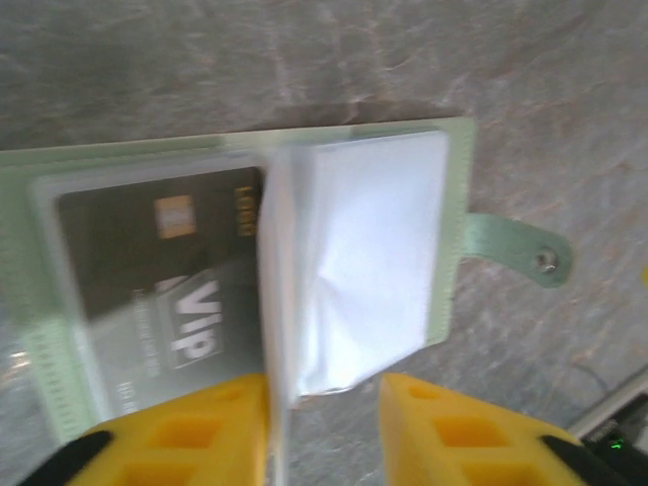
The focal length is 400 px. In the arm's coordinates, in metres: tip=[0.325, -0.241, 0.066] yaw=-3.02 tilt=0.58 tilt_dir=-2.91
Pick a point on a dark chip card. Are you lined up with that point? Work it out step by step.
Dark chip card: at (160, 250)
Spot straight below the gripper: (248, 308)
Gap right in the picture ~ -0.023 m
Gap up in the picture ~ 0.026 m
Picture right, in the arm's axes = (cos(yaw), sin(yaw)) = (cos(-3.02), sin(-3.02)) = (-0.993, -0.121)
Picture up, in the arm's axes = (-sin(yaw), cos(yaw)) = (0.121, -0.993)
Move = gap right * picture right + gap up * picture up = -0.023 * (-0.993, -0.121) + 0.026 * (0.121, -0.993) = (0.026, -0.023) m
Target = tip + move = (0.325, -0.241) + (0.026, -0.023) = (0.351, -0.264) m
Length of the move = sqrt(0.026**2 + (-0.023)**2) = 0.035 m
Lined up (within 0.02 m)? 0.035 >= 0.02, so no
